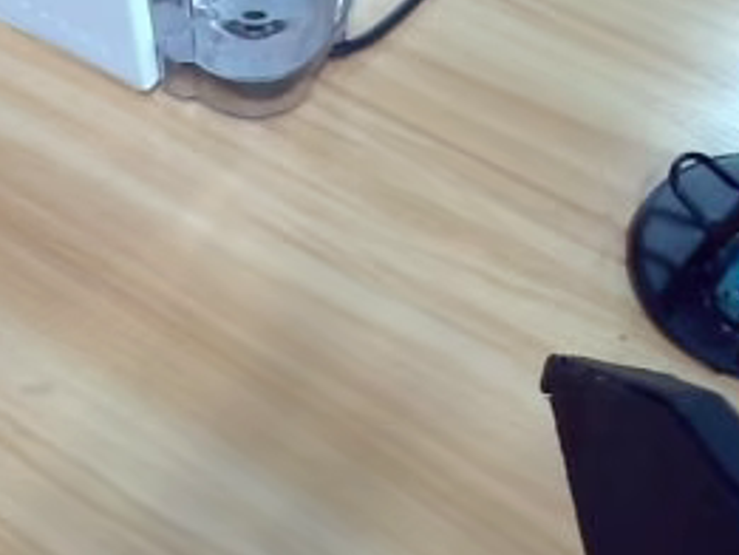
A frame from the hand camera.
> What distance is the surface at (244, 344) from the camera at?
Estimated at 14.3 in.
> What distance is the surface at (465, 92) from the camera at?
Estimated at 17.3 in.
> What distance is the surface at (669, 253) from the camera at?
Estimated at 15.8 in.
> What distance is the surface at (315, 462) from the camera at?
Estimated at 13.5 in.
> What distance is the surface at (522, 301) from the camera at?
Estimated at 15.3 in.
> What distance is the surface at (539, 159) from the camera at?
Estimated at 16.8 in.
